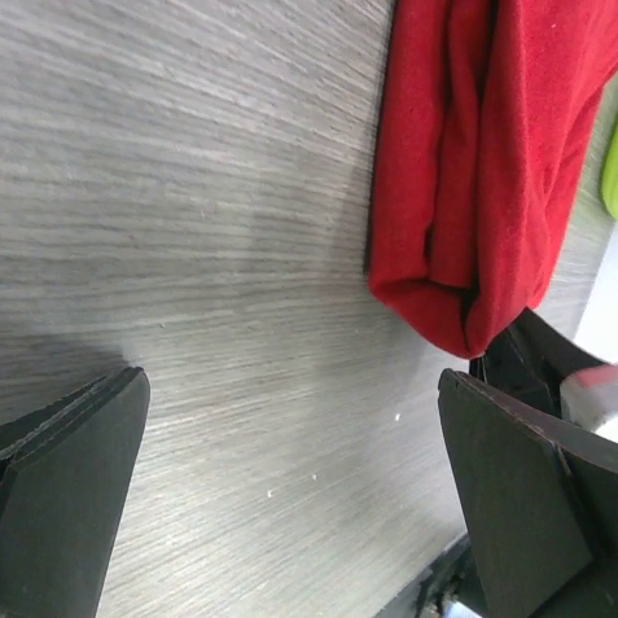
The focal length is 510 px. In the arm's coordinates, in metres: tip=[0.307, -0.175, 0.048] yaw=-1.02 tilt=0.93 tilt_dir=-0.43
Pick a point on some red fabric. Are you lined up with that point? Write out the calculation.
Red fabric: at (495, 84)
Where the gripper would land if lowered straight down: (208, 338)
Gap right in the picture ≈ 0.109 m
Gap up in the picture ≈ 0.080 m
Picture right, in the arm's axes = (cos(yaw), sin(yaw)) = (cos(-1.02), sin(-1.02)) = (0.523, -0.852)
Picture up, in the arm's axes = (-sin(yaw), cos(yaw)) = (0.852, 0.523)
Move = gap right × picture right + gap up × picture up = 0.109 × (0.523, -0.852) + 0.080 × (0.852, 0.523) = (0.125, -0.051) m
Goal = tip + move = (0.307, -0.175) + (0.125, -0.051) = (0.432, -0.226) m
Length of the move = √(0.125² + (-0.051)²) = 0.135 m
Lined up (within 0.02 m)? 0.135 ≥ 0.02, so no
